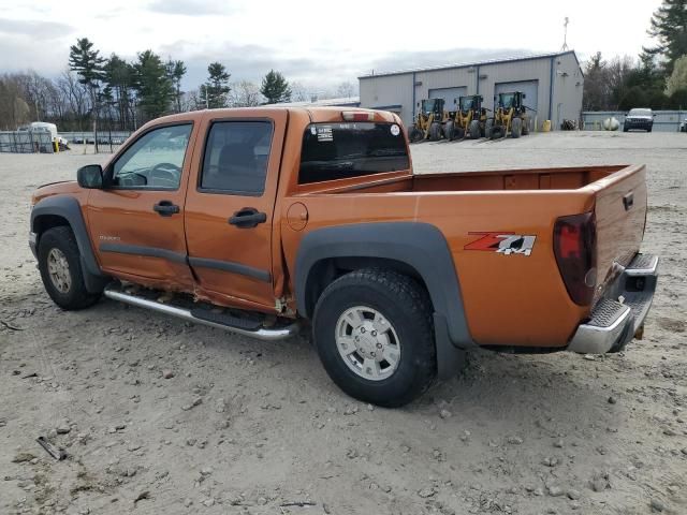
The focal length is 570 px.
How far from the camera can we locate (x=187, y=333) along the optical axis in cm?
479

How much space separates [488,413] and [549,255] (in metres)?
1.18

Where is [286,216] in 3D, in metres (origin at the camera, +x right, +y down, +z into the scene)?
(-0.36, -0.26, 3.59)

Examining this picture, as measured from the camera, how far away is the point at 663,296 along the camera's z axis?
5188 millimetres

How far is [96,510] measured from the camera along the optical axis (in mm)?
2676

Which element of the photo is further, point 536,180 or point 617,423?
point 536,180

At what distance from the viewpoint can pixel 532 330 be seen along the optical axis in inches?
113

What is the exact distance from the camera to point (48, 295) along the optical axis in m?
5.75

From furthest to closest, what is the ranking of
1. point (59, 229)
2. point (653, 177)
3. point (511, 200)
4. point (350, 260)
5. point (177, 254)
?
1. point (653, 177)
2. point (59, 229)
3. point (177, 254)
4. point (350, 260)
5. point (511, 200)

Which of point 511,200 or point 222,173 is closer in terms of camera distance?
point 511,200

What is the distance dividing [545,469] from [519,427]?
39 cm

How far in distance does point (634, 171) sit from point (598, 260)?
47.4 inches

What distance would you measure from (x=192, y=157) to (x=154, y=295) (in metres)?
1.47

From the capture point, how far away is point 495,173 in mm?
4844

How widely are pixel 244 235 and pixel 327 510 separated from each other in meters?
1.83

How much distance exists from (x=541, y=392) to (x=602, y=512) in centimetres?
112

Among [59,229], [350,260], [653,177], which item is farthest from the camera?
[653,177]

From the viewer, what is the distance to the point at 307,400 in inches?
143

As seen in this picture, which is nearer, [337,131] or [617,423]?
[617,423]

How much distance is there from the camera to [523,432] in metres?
3.19

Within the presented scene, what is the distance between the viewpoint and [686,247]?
689cm

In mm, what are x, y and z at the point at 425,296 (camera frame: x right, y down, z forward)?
(467, 223, 3248)

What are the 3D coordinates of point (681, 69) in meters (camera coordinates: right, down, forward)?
(31.07, -17.34, 52.56)
